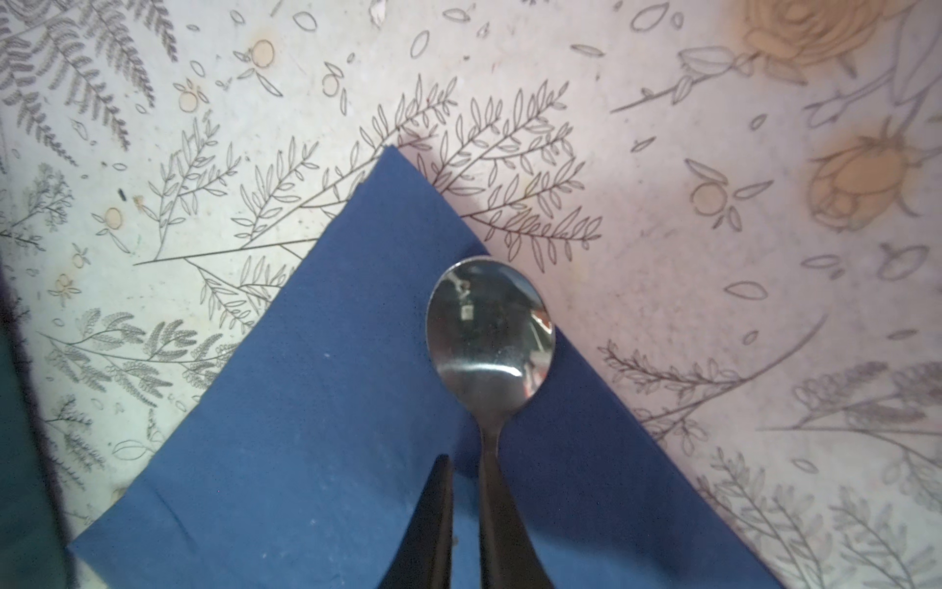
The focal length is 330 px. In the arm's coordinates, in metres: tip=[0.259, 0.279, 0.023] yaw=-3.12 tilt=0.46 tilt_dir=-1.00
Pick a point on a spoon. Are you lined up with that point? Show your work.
Spoon: at (488, 326)
Going straight down, the gripper lands at: (468, 460)
Gap right in the picture ≈ 0.009 m
Gap up in the picture ≈ 0.042 m
Picture right, in the arm's axes = (cos(yaw), sin(yaw)) = (cos(-3.12), sin(-3.12)) = (-1.000, -0.022)
Picture up, in the arm's axes = (-sin(yaw), cos(yaw)) = (0.022, -1.000)
Move = gap right * picture right + gap up * picture up = 0.009 * (-1.000, -0.022) + 0.042 * (0.022, -1.000) = (-0.008, -0.042) m
Goal = tip + move = (0.259, 0.279) + (-0.008, -0.042) = (0.251, 0.237) m
Distance to move = sqrt((-0.008)^2 + (-0.042)^2) = 0.043 m
Lined up (within 0.02 m)? 0.043 >= 0.02, so no
